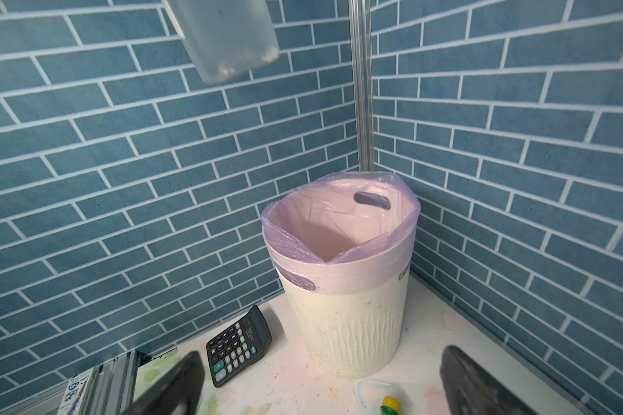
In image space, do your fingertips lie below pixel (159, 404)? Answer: no
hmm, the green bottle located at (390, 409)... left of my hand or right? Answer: right
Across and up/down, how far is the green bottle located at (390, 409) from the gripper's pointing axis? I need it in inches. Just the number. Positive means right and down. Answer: [4.7, 13.8]
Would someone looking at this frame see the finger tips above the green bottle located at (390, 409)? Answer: yes
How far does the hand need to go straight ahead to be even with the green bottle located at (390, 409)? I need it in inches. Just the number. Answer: 6.4
